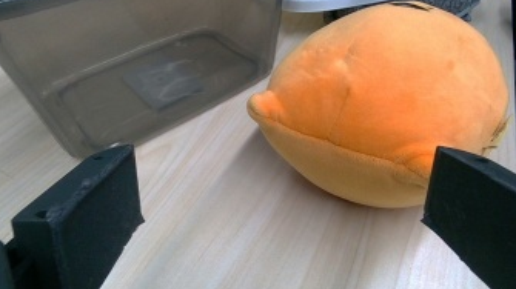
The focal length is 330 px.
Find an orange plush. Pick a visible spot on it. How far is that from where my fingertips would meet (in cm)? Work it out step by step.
Where the fingertips would meet: pixel (283, 157), depth ≈ 11.2 cm
Orange plush: pixel (387, 88), depth ≈ 15.3 cm
Ahead = object depth - fingertip depth = 15.3 - 11.2 = 4.1 cm
Right of the fingertips ≈ 5.2 cm
Down from the fingertips ≈ -2.9 cm
Total distance = sqrt(ahead^2 + right^2 + down^2) = sqrt(4.1^2 + 5.2^2 + (-2.9)^2) = 7.2 cm
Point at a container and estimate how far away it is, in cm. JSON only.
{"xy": [128, 37], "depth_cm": 19.9}
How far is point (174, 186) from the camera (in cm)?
22.8
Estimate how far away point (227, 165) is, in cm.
24.0
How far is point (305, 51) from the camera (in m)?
0.185
